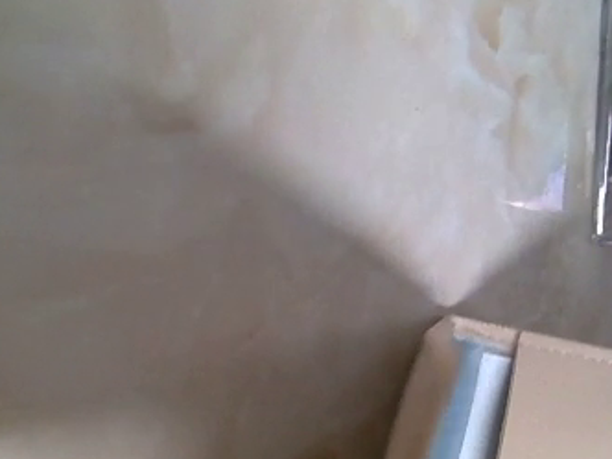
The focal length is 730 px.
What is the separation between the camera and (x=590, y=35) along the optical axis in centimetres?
20.0

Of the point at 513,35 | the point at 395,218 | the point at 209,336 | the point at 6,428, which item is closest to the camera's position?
the point at 6,428

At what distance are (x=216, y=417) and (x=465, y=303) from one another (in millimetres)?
79

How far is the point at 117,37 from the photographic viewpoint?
0.088 meters

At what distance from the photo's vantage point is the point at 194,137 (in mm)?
99

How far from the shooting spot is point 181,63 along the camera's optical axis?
0.315 ft

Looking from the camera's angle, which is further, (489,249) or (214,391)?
(489,249)

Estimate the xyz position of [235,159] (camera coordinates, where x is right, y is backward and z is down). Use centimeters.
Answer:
(-1.0, -10.6, -1.0)

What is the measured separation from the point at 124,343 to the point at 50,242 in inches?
0.72

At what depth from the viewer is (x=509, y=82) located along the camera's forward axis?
0.169 m

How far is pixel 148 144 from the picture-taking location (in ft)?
0.307

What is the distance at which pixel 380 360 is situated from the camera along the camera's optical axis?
0.479ft

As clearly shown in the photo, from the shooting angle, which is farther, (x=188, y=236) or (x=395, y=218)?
(x=395, y=218)

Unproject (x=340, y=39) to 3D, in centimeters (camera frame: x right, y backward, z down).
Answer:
(0.5, -12.1, -3.0)

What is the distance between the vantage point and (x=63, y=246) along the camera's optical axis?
3.37 inches

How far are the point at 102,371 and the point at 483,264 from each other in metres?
0.107

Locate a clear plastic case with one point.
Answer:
(609, 133)

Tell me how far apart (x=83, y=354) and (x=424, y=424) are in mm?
85
